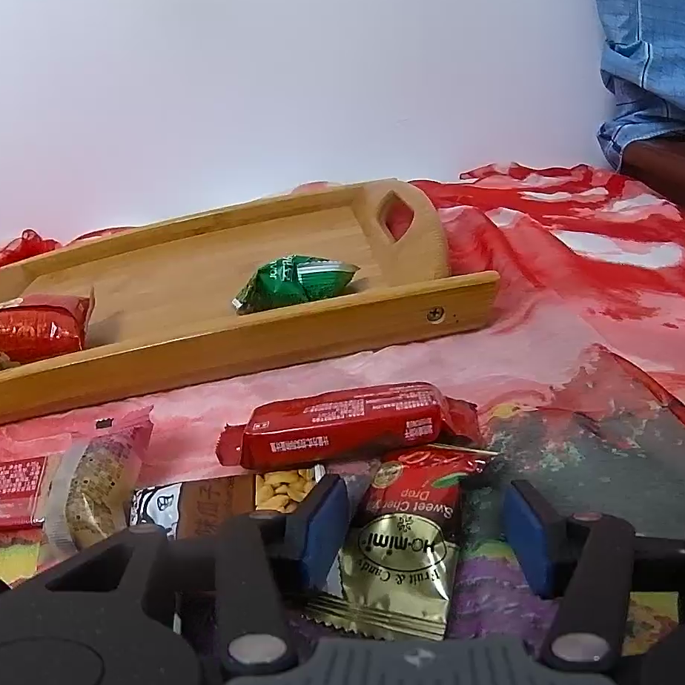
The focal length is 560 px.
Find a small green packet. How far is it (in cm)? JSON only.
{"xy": [289, 280], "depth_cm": 25.8}
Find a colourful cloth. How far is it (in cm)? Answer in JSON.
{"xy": [669, 401], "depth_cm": 18.7}
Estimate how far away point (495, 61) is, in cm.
60.9
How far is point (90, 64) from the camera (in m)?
0.524
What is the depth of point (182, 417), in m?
0.217
